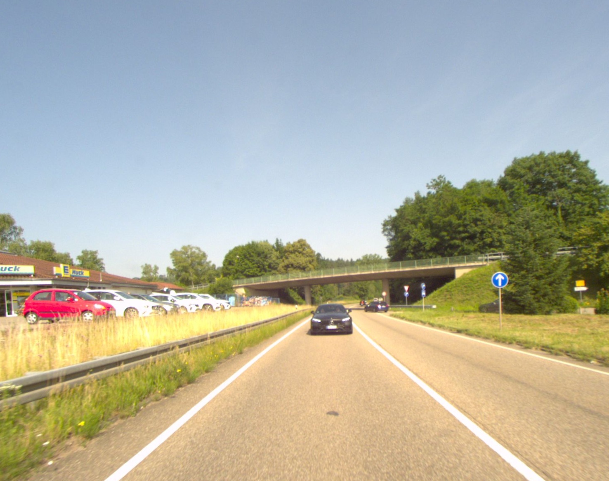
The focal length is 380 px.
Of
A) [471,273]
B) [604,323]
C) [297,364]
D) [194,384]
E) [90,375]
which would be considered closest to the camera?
[90,375]

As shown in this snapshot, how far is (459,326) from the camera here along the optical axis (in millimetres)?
17981

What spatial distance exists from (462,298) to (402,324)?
24.6 m

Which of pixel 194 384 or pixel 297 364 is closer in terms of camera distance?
pixel 194 384

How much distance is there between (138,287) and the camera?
51670mm

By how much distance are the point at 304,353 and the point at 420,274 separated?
161 ft

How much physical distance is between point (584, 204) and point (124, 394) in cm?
6905

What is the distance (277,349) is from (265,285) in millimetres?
60310

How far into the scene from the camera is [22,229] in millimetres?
73317

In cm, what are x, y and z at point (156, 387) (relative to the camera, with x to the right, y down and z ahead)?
(-247, 247, 607)

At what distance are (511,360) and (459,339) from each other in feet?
16.8

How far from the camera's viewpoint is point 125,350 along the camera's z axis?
25.7 feet

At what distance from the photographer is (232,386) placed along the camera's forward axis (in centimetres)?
713

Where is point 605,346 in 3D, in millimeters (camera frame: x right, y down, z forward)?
(8302, 2910, 9641)

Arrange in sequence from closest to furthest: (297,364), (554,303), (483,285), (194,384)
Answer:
(194,384), (297,364), (554,303), (483,285)

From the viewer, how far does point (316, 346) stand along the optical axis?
1325 centimetres

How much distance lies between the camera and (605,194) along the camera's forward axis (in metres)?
55.6

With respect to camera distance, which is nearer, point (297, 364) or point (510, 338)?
point (297, 364)

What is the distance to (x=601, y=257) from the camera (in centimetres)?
3678

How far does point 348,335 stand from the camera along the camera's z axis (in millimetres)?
16830

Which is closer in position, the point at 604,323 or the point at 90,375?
the point at 90,375

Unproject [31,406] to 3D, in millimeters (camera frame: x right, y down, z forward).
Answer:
(-3110, 1901, 4164)

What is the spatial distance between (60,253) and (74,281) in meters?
55.4
